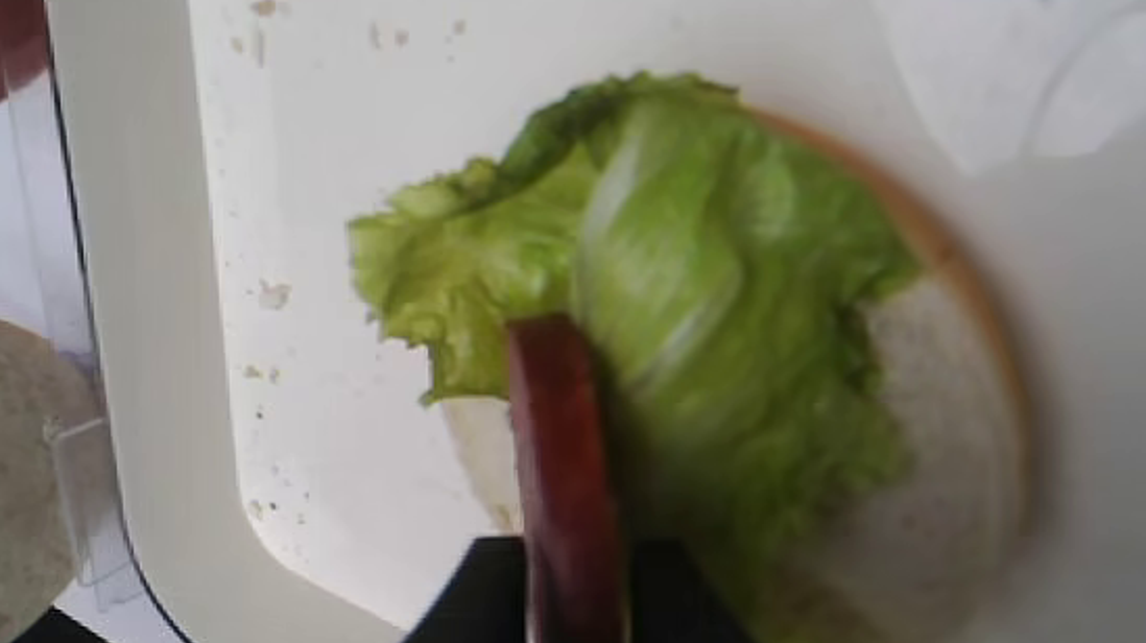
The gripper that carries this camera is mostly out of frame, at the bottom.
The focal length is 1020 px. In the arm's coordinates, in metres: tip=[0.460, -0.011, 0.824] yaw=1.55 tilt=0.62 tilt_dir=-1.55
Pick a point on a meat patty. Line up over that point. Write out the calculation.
Meat patty: pixel (570, 537)
Where the gripper would land: (765, 451)
Gap right in the image ≈ 0.005 m, after correcting for the viewing angle (in raw pixels, the point is left of the landing spot)
Gap up in the image ≈ 0.018 m, after correcting for the viewing angle (in raw pixels, the point is below the landing spot)
Image right, in the arm's axes = (cos(yaw), sin(yaw)) = (cos(1.55), sin(1.55)) = (0.021, 1.000)
Image up, in the arm's axes = (-sin(yaw), cos(yaw)) = (-1.000, 0.021)
Move = gap right × image right + gap up × image up = 0.005 × (0.021, 1.000) + 0.018 × (-1.000, 0.021) = (-0.018, 0.005) m
Target = tip + move = (0.460, -0.011) + (-0.018, 0.005) = (0.442, -0.006) m
Distance to move = √((-0.018)² + 0.005²) = 0.019 m
Lined up to begin with (within 0.02 m)? 0.019 < 0.02, so yes
